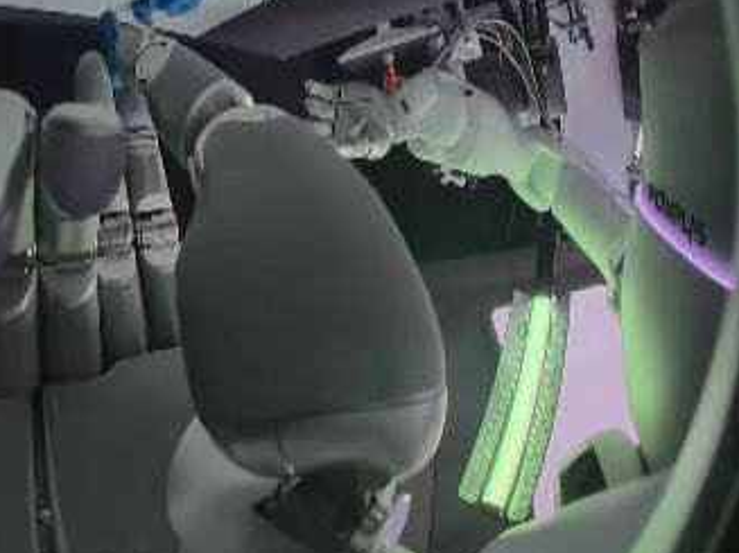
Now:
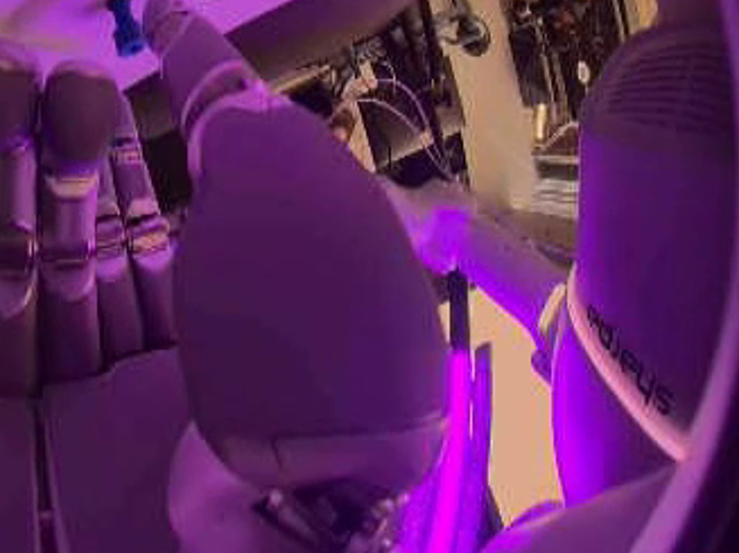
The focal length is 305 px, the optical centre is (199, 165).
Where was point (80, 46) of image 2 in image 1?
out of view
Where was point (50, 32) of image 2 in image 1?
out of view
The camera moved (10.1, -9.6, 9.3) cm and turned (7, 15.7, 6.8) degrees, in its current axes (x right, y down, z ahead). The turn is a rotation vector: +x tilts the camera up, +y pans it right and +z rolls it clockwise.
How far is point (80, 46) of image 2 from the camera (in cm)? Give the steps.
In image 1: out of view, so can't triangulate
Estimated depth ≈ 14.8 cm
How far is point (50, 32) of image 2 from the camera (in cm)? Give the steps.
In image 1: out of view, so can't triangulate
Estimated depth ≈ 12.4 cm
